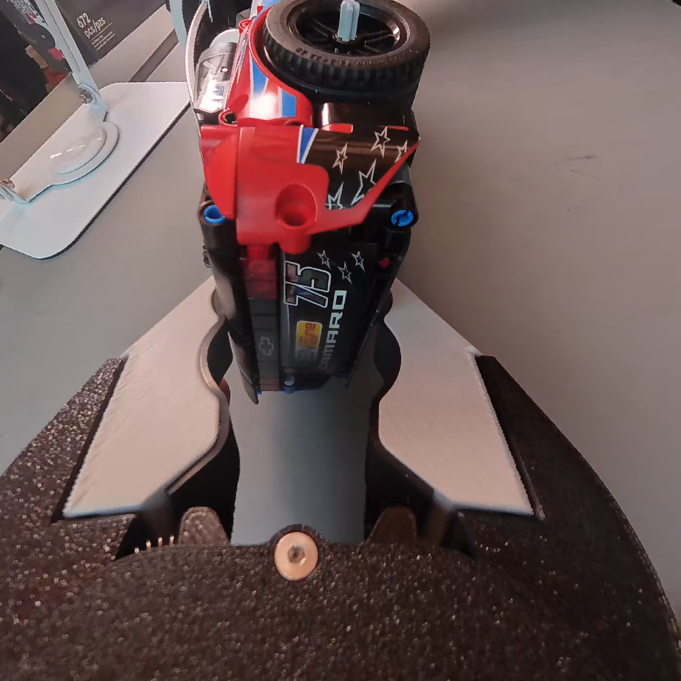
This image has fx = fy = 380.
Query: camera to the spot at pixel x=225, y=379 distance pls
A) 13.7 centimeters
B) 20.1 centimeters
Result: B) 20.1 centimeters
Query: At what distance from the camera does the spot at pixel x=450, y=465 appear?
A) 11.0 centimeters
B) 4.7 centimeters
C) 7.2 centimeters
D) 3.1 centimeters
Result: C) 7.2 centimeters
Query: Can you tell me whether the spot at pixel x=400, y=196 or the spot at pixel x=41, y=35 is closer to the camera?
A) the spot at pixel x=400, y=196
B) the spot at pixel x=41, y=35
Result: A) the spot at pixel x=400, y=196
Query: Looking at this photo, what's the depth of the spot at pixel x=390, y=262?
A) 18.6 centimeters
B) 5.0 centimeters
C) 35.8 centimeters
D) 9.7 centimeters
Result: D) 9.7 centimeters
